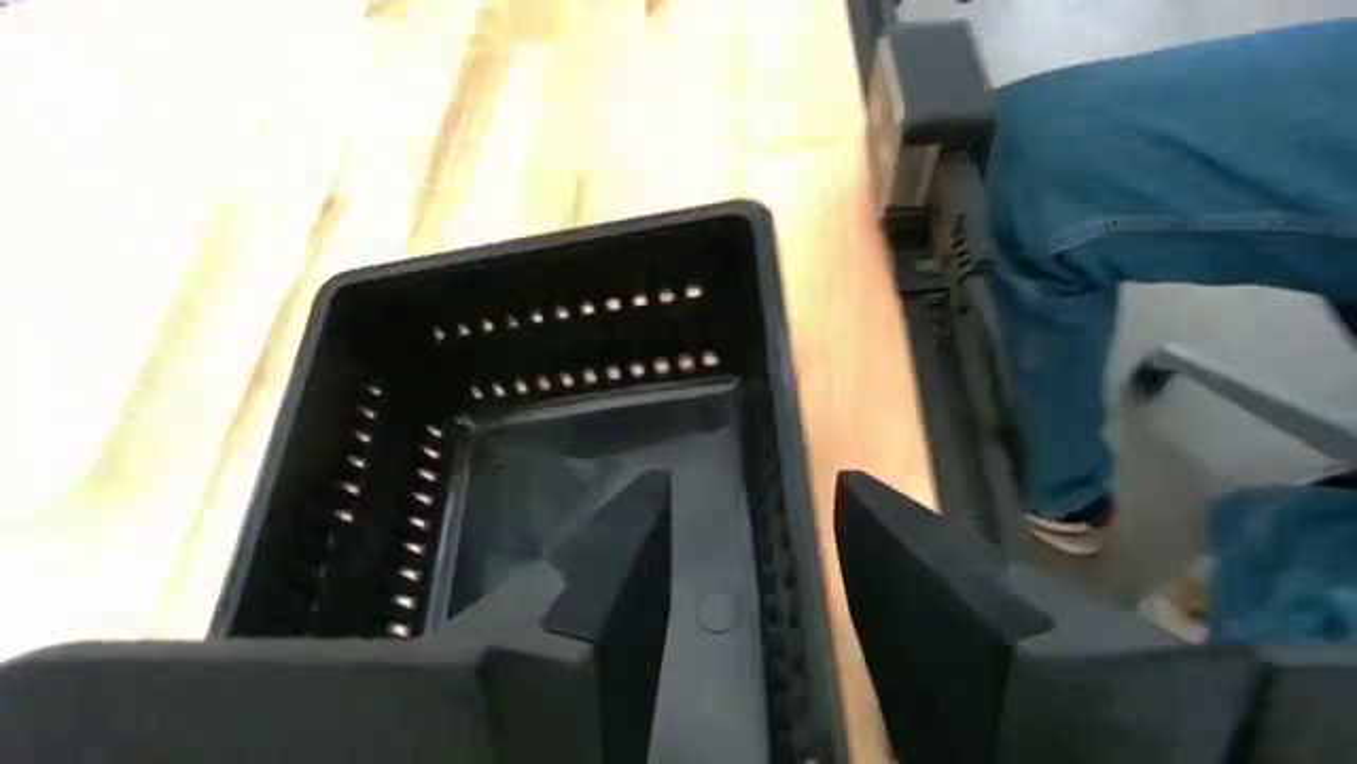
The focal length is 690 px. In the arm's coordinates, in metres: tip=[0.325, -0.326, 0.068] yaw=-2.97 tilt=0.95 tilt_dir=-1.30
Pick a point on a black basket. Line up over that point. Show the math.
Black basket: pixel (531, 370)
Spot straight below the gripper: (766, 622)
Offset right in the image ≈ -0.063 m
Offset up in the image ≈ 0.072 m
Image right, in the arm's axes = (cos(yaw), sin(yaw)) = (cos(-2.97), sin(-2.97)) = (-0.985, -0.171)
Image up, in the arm's axes = (-sin(yaw), cos(yaw)) = (0.171, -0.985)
Move = offset right × image right + offset up × image up = -0.063 × (-0.985, -0.171) + 0.072 × (0.171, -0.985) = (0.074, -0.060) m
New position = tip + move = (0.325, -0.326) + (0.074, -0.060) = (0.399, -0.386) m
Length of the move = √(0.074² + (-0.060)²) = 0.095 m
Already lined up (within 0.02 m)? 0.095 ≥ 0.02, so no
